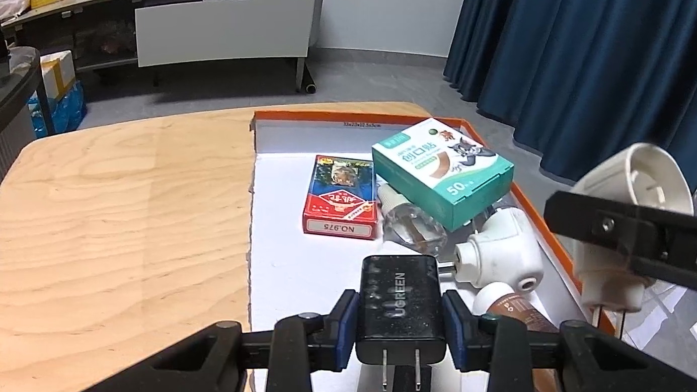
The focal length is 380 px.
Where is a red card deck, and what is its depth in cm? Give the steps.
Position in the image: (342, 197)
Opposite edges: (307, 193), (375, 200)
Size in the image = √((375 − 307)² + (200 − 193)²) = 68 px
Physical size ≈ 5.6 cm
Distance = focal length × physical size / size in the image = 380 × 5.6 / 68 = 31.3 cm
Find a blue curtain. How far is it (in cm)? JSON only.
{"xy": [629, 11], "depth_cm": 82.0}
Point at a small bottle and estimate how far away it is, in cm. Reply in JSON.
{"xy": [509, 303], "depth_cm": 23.8}
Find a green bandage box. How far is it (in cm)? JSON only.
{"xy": [443, 172], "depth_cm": 28.5}
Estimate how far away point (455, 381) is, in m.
0.214
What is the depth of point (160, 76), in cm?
125.9
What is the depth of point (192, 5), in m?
0.884
